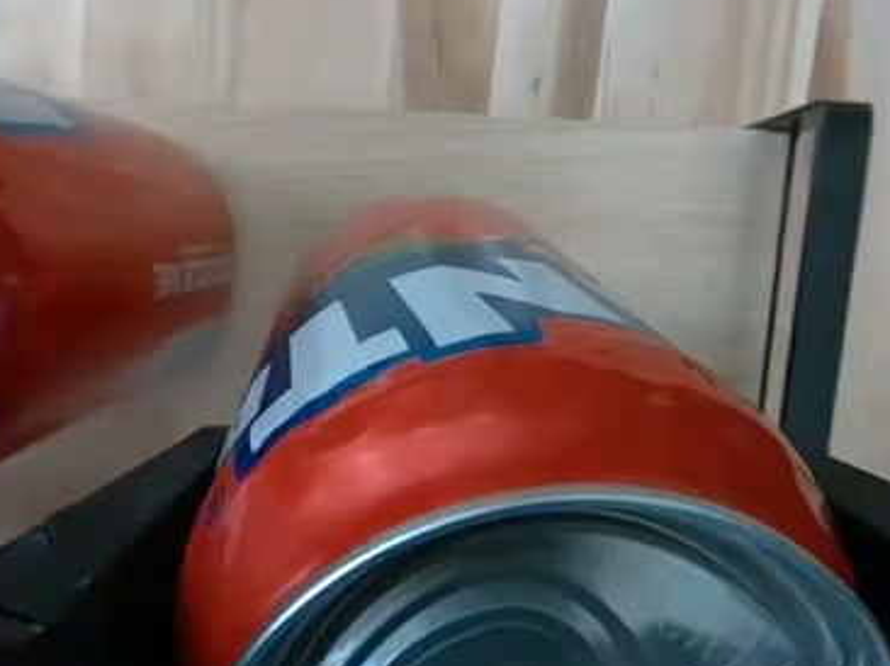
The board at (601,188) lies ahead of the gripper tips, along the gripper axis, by 3.9 inches.
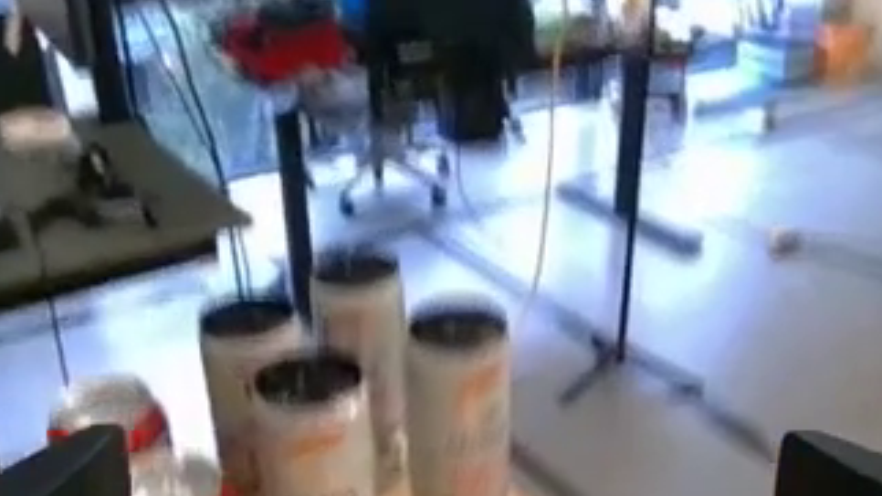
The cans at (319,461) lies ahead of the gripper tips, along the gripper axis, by 10.9 inches.
